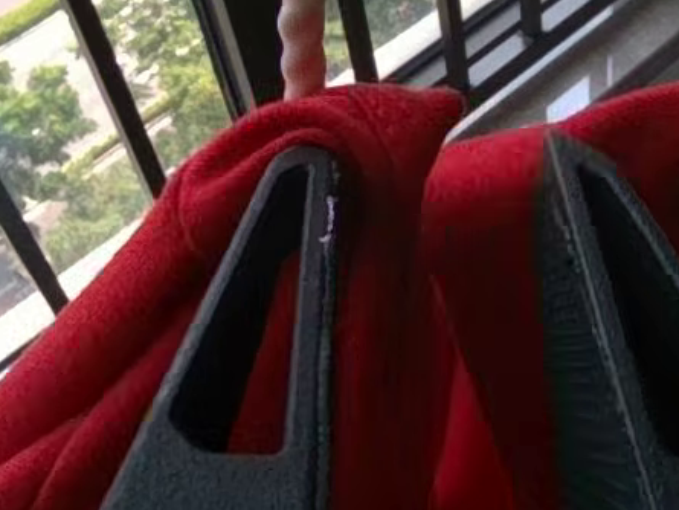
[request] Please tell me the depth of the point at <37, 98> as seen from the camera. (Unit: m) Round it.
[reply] 0.74 m
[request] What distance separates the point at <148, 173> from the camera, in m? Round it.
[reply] 0.84 m
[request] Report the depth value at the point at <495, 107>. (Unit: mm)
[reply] 1045 mm
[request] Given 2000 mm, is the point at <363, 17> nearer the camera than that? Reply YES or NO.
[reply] YES
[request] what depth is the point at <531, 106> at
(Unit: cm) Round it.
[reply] 105 cm
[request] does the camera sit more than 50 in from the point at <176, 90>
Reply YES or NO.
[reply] NO
